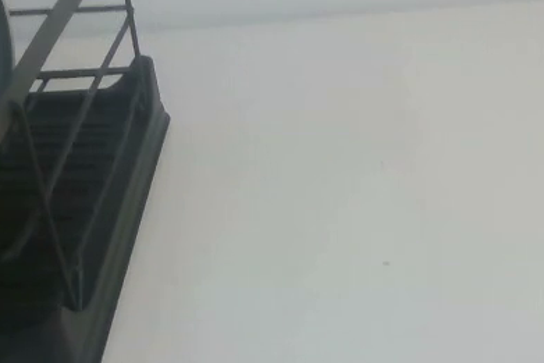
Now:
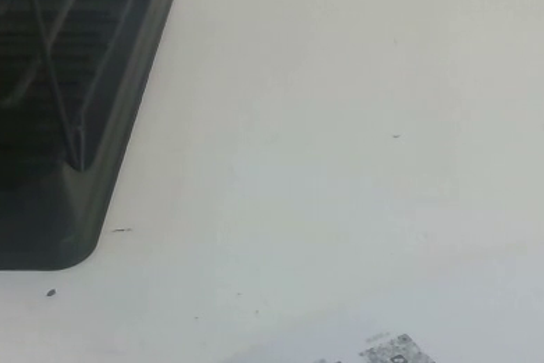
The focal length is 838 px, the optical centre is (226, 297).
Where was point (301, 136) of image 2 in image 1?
[294, 265]
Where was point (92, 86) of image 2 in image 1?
[90, 224]
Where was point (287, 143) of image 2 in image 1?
[281, 272]
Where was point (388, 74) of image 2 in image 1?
[377, 199]
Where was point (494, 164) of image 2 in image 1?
[484, 292]
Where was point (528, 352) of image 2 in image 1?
out of view
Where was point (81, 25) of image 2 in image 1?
[79, 160]
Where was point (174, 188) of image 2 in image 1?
[171, 320]
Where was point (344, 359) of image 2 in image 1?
out of view
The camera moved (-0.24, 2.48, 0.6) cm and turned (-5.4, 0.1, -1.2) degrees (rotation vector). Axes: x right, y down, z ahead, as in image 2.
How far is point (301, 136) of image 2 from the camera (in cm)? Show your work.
In image 1: (294, 265)
Lens distortion: small
With the camera's turn undone = (294, 265) rotated by (5.4, -0.1, 1.2) degrees = (295, 187)
Shift in y = 187 - 136 = 51 px
Pixels from centre = 187 - 297 = -110 px
Depth = (focal length × move down - pixels from centre × move ahead) / shift = (838 × 2.48 - (-110) × 0.6) / 51 = (2078.24 - (-66)) / 51 = 2144.24 / 51 = 42.0 cm
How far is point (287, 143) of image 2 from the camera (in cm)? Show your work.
In image 1: (281, 272)
Lens distortion: small
With the camera's turn undone = (281, 272) rotated by (5.4, -0.1, 1.2) degrees = (281, 194)
Shift in y = 194 - 143 = 51 px
Pixels from centre = 194 - 297 = -103 px
Depth = (focal length × move down - pixels from centre × move ahead) / shift = (838 × 2.48 - (-103) × 0.6) / 51 = (2078.24 - (-61.8)) / 51 = 2140.04 / 51 = 42.0 cm
